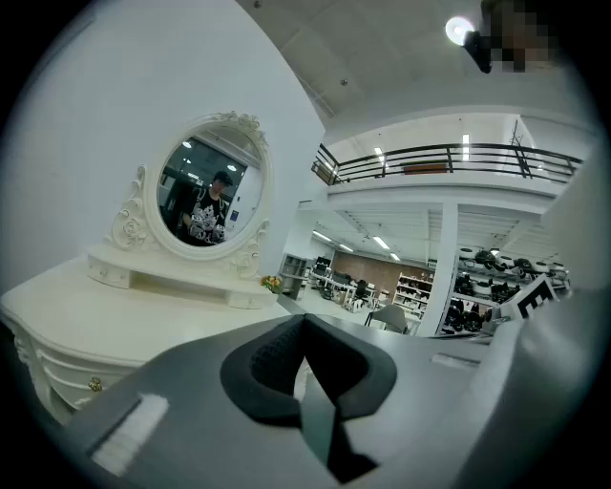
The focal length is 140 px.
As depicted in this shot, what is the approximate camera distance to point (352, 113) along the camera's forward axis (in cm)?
347.2

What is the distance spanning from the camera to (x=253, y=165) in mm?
665

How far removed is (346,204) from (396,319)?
2457 mm

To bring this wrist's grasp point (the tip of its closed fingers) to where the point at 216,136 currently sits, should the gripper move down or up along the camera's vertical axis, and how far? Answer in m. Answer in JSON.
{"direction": "up", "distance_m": 0.567}

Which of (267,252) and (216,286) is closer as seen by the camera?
(216,286)

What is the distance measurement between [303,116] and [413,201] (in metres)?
2.265

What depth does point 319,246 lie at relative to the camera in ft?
18.093

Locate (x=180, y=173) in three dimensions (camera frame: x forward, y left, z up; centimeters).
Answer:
(46.1, 53.7, 30.5)

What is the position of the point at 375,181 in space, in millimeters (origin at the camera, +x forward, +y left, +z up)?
(2615, -1391, 1269)

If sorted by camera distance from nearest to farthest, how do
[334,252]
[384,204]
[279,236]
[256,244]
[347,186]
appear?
1. [256,244]
2. [279,236]
3. [384,204]
4. [347,186]
5. [334,252]

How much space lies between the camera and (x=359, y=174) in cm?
328.7

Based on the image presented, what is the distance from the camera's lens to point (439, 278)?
1.656 meters

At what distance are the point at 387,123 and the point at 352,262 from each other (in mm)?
4822

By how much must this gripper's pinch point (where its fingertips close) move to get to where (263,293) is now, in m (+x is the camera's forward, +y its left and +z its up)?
(0.512, 0.203, -0.170)

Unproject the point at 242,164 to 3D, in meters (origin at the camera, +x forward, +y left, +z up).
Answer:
(0.637, 0.326, 0.404)

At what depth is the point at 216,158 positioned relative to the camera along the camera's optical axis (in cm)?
55.2

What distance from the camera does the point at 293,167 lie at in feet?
2.713

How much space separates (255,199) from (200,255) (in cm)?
37.9

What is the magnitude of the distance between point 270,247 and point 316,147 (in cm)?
79.7

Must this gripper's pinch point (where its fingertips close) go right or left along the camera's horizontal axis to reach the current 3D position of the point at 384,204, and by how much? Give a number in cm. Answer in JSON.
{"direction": "right", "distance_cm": 154.0}

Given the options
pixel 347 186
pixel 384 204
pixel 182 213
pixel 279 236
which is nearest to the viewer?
pixel 182 213

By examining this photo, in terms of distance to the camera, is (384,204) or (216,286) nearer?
(216,286)

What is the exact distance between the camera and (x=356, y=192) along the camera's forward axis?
9.729 feet

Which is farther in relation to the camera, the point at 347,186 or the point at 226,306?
the point at 347,186

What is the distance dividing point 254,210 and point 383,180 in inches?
107.73

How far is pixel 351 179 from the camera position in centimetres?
328.3

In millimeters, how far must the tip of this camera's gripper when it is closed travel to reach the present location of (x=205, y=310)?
530
